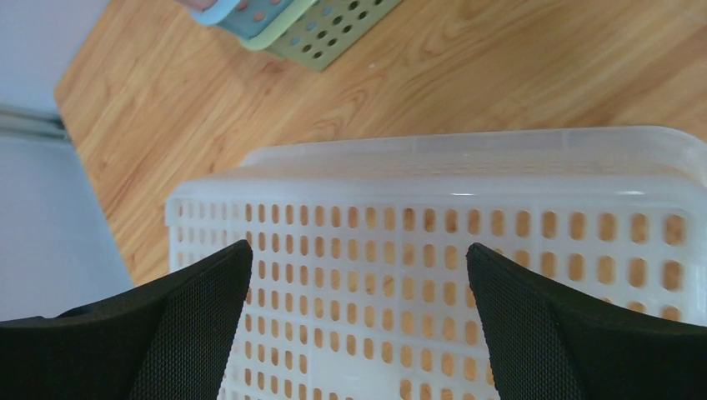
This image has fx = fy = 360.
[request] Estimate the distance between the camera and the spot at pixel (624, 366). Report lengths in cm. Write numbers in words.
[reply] Six centimetres
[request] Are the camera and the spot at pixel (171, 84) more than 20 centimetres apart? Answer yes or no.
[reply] Yes
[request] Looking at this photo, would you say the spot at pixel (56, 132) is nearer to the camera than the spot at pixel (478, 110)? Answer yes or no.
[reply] No
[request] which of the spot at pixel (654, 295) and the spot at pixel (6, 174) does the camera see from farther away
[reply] The spot at pixel (6, 174)
